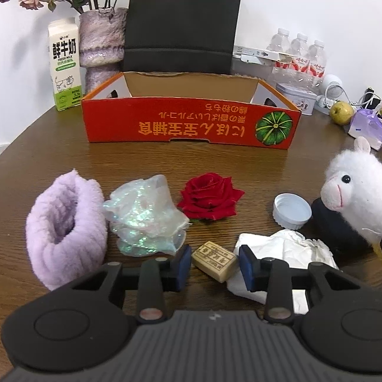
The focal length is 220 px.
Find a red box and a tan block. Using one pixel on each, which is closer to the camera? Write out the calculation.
Red box: pixel (190, 125), depth ≈ 29.9 cm
Tan block: pixel (215, 261), depth ≈ 14.7 cm
Compare the depths: 14.7 < 29.9
Closer: tan block
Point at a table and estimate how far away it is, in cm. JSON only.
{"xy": [319, 152], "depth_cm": 36.4}
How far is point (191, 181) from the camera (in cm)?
20.0
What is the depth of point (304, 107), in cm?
52.4
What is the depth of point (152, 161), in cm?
27.3
